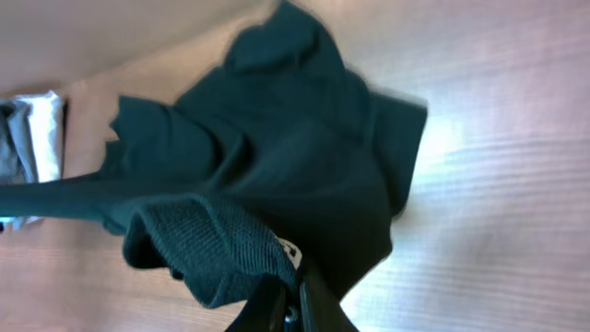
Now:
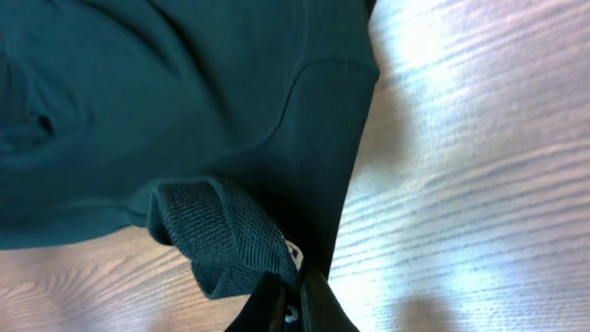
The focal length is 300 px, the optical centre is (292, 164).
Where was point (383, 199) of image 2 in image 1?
out of view
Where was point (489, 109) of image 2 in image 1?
out of view
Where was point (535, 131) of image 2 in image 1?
out of view
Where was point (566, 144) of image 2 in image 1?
out of view
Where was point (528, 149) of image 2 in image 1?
out of view
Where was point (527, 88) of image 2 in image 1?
out of view
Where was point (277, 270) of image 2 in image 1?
on the gripper
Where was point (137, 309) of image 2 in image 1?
out of view
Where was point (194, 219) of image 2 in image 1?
on the gripper
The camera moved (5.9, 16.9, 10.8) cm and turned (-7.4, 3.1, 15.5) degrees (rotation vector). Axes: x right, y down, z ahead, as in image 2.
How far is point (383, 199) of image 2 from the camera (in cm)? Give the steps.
In image 1: out of view, so can't triangulate
Depth: about 27.5 cm
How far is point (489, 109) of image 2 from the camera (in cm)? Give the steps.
In image 1: out of view, so can't triangulate
Depth: about 23.3 cm
